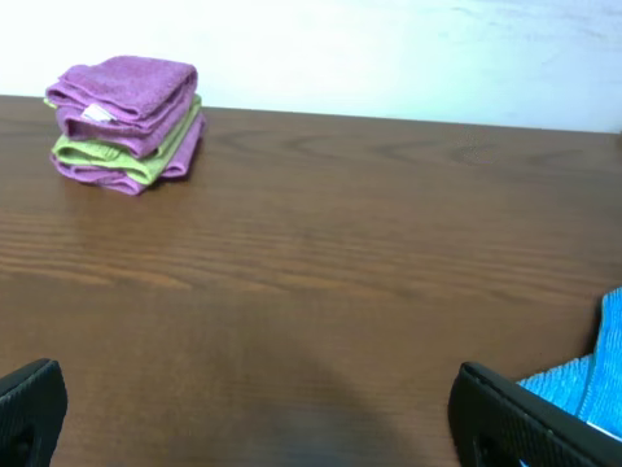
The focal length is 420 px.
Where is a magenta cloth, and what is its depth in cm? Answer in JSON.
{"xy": [143, 88], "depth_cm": 39.2}
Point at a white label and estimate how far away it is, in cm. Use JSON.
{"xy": [93, 112], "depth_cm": 35.7}
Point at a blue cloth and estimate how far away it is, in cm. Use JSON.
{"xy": [607, 387], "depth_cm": 25.6}
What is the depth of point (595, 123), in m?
0.616
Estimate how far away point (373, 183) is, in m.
0.461
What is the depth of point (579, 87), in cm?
58.7
